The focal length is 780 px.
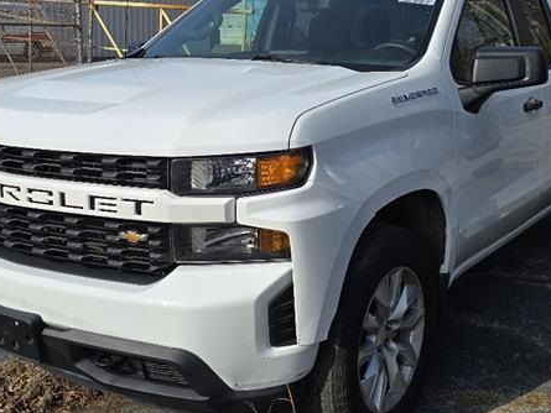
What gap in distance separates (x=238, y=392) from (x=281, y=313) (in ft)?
0.97

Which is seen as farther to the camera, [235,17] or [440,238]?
[235,17]

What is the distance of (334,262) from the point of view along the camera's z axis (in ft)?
8.48

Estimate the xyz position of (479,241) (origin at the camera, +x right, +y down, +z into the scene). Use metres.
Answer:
(1.00, 0.17, 3.84)

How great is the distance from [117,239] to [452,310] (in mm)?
2601

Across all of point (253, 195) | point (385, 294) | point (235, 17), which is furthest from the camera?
point (235, 17)

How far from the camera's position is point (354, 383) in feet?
9.21

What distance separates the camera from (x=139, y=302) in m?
2.45

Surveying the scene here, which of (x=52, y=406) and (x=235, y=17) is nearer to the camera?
(x=52, y=406)

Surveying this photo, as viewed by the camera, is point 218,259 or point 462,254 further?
point 462,254

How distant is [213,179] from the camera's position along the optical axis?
2455 mm

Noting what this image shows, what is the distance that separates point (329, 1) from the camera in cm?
402

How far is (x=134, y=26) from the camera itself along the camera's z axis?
31860mm

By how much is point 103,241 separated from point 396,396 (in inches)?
53.0

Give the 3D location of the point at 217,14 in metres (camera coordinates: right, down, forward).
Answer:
(-0.33, -1.09, 4.43)

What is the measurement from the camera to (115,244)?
8.44 feet

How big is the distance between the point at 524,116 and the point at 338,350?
196cm

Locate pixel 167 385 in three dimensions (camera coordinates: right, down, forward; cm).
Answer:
(-35, 58, 256)

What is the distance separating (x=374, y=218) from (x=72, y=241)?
1.10 meters

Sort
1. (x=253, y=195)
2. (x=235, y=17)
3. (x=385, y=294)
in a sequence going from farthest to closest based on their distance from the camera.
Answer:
(x=235, y=17)
(x=385, y=294)
(x=253, y=195)

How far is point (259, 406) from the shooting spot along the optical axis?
259cm

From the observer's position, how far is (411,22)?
3685 mm

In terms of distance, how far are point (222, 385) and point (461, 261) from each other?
163 centimetres
